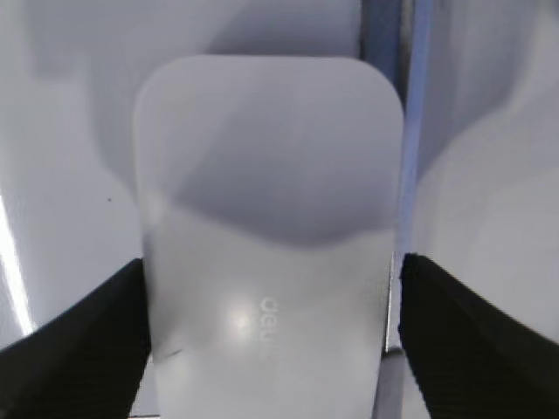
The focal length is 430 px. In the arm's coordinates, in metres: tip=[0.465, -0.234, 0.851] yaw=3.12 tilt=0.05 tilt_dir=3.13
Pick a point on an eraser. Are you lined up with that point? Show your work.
Eraser: at (266, 236)
Spot straight below the gripper: (277, 283)
Error right in the picture ~ -0.003 m
Error up in the picture ~ 0.023 m
Picture right, in the arm's axes = (cos(yaw), sin(yaw)) = (cos(3.12), sin(3.12)) = (-1.000, 0.022)
Picture up, in the arm's axes = (-sin(yaw), cos(yaw)) = (-0.022, -1.000)
Move = error right * picture right + error up * picture up = -0.003 * (-1.000, 0.022) + 0.023 * (-0.022, -1.000) = (0.002, -0.023) m
Goal = tip + move = (0.465, -0.234) + (0.002, -0.023) = (0.467, -0.257) m
Length of the move = sqrt(0.002**2 + (-0.023)**2) = 0.023 m
Lined up (within 0.02 m)? 0.023 >= 0.02, so no
